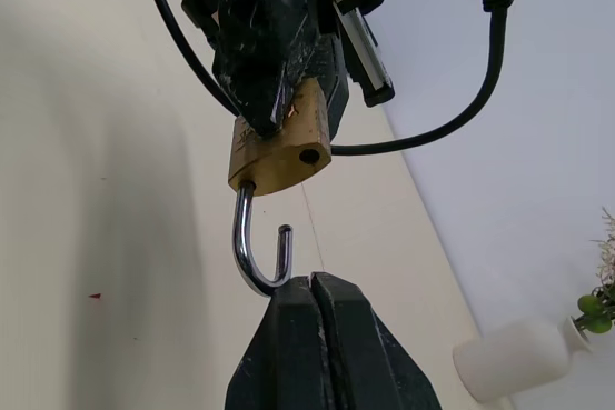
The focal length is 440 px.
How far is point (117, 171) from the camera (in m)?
0.266
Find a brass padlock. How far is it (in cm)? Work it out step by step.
Location: (276, 162)
Edge pixels: (229, 172), (327, 117)
Size in pixels = √((327 - 229)² + (172 - 117)²) = 112 px
Real size ≈ 3.2 cm
Depth = focal length · real size / size in pixels = 440 · 3.2 / 112 = 12.6 cm
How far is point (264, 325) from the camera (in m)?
0.080
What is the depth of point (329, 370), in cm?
6.7
